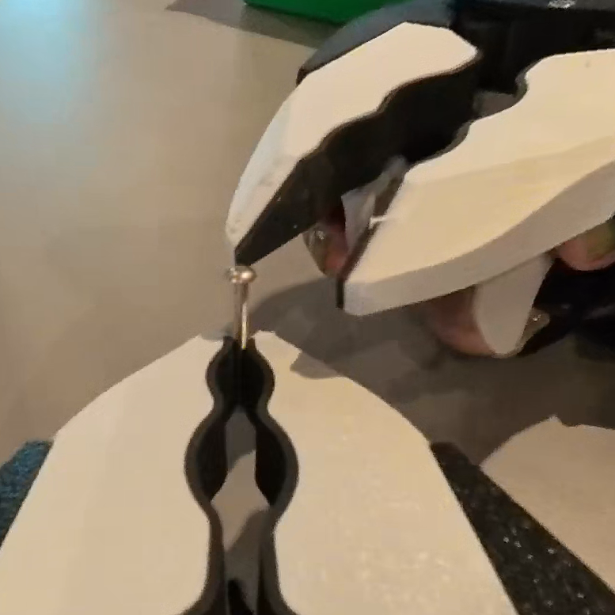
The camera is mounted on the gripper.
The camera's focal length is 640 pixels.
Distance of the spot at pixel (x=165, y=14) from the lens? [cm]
~44.3 centimetres.

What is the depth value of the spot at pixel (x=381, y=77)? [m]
~0.152 metres.

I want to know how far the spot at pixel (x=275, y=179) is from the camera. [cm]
~12.3 centimetres.

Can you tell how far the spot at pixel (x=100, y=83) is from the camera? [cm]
~36.7 centimetres.

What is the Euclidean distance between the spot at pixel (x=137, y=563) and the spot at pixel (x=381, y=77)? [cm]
~12.0 centimetres.

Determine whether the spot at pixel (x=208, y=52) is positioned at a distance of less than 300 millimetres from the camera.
No.

